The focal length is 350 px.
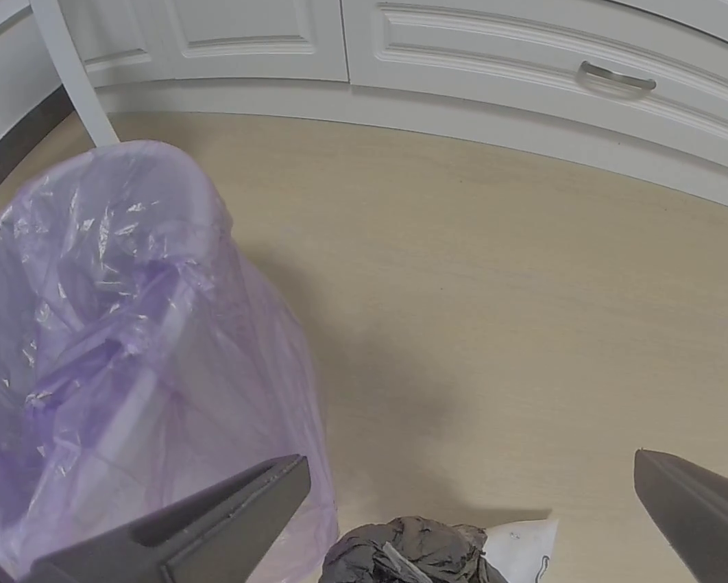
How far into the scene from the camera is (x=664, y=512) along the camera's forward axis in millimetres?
58

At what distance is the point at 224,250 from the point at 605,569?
36.8 centimetres

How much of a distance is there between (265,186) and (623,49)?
54.3 centimetres

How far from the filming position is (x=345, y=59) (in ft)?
1.66

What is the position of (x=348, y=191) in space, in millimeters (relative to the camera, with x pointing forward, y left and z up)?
(513, 25, 144)

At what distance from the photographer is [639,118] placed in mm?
372

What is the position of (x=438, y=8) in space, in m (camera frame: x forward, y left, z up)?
(0.387, -0.076, 0.374)

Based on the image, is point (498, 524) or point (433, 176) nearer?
point (498, 524)

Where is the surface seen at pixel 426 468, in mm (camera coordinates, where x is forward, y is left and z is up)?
(298, -49, -159)

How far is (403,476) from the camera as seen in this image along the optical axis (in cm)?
29.8

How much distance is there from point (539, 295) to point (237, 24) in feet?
2.08

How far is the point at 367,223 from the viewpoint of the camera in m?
0.47

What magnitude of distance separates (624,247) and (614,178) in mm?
157

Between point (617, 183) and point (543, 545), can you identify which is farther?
point (617, 183)

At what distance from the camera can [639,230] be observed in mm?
402

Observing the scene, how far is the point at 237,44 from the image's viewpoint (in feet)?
1.81

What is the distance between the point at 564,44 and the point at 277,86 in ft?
1.59

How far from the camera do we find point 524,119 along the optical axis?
1.548 feet

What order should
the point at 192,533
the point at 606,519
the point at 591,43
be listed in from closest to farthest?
the point at 192,533 → the point at 606,519 → the point at 591,43

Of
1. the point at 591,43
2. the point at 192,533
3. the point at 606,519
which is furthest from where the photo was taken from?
the point at 591,43

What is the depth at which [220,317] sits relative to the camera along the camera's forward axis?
0.13 m

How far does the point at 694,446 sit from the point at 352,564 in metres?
0.36

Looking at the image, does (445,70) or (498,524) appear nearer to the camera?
(498,524)
